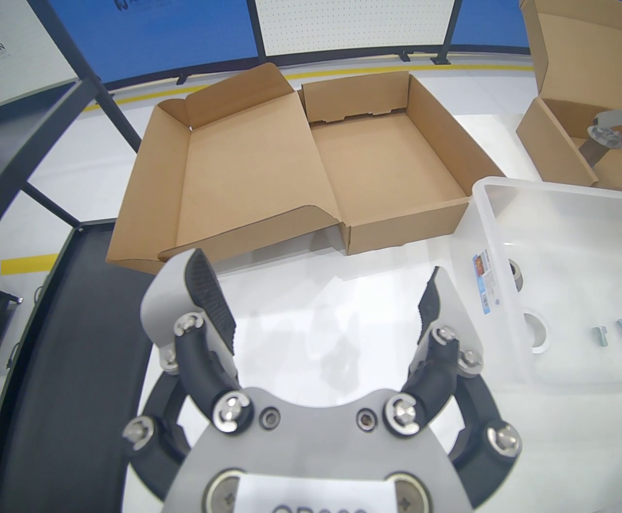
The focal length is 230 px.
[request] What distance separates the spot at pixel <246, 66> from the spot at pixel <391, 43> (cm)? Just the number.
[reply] 95.5
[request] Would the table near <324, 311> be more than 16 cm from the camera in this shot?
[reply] Yes
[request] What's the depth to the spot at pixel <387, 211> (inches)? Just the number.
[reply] 12.8
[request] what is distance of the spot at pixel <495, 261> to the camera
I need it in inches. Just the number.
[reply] 7.5
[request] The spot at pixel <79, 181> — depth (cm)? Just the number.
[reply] 105.0
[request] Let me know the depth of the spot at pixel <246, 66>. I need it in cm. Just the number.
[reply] 145.9
